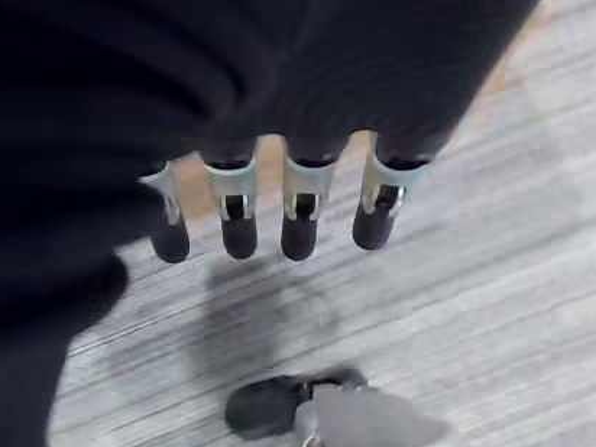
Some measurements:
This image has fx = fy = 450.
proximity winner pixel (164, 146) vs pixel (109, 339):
pixel (164, 146)
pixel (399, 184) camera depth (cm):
17.6
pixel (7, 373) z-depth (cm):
9.4
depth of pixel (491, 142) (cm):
63.9
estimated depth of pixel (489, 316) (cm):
58.6
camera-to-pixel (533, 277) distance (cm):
59.6
